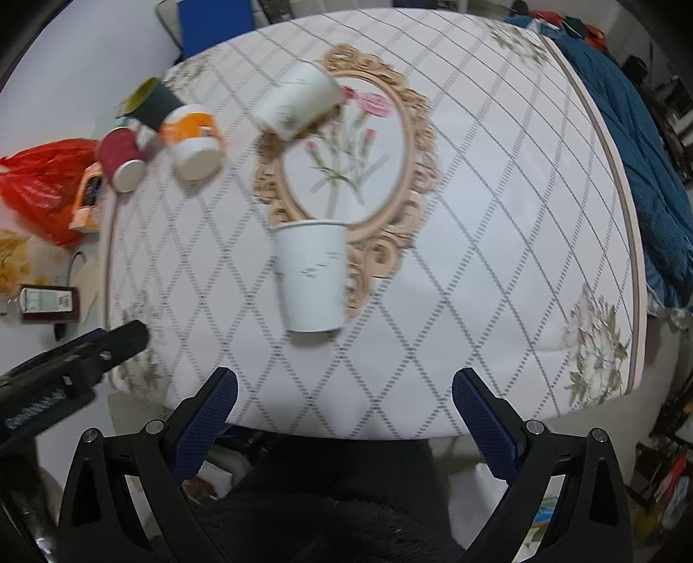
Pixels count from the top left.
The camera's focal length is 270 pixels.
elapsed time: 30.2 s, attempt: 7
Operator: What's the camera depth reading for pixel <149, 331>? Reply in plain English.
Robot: Somewhere near 0.308 m.
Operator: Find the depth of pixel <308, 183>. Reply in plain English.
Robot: About 0.276 m.
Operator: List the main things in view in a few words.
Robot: Cups, patterned tablecloth, red plastic bag, blue fabric, gripper jaws
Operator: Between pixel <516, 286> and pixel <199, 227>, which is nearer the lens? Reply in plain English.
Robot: Pixel <516, 286>.
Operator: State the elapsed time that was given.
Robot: 30.2 s
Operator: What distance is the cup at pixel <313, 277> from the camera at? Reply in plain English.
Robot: Around 0.218 m.
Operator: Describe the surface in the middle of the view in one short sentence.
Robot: It is a table covered with a white cloth that has a grey diamond lattice pattern.
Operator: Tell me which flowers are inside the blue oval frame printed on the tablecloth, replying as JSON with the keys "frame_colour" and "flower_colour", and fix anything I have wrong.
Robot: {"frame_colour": "tan, not blue", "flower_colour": "pink"}
